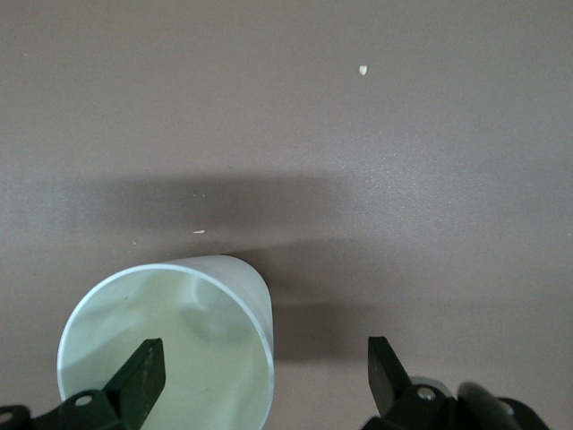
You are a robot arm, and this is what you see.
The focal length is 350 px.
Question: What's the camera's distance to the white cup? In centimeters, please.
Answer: about 19.8 cm

